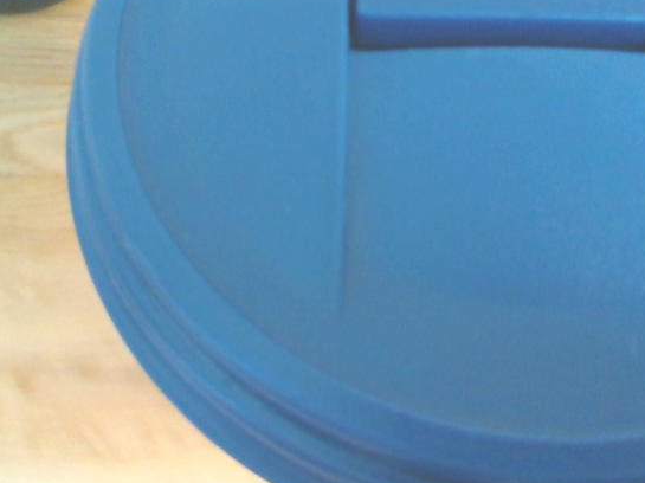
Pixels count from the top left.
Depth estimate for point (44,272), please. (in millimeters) 347
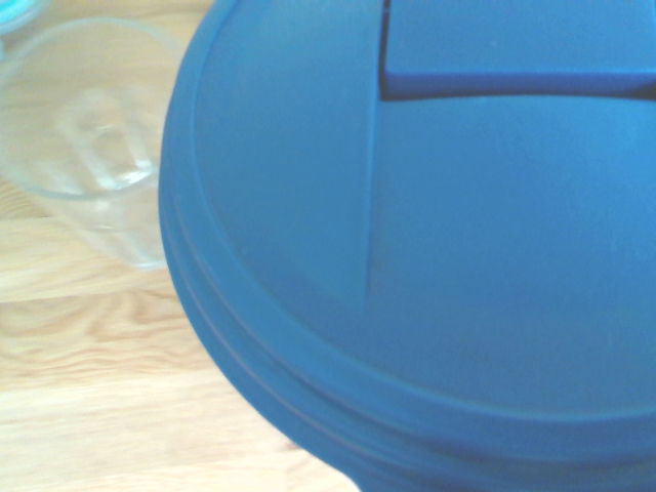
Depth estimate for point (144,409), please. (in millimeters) 348
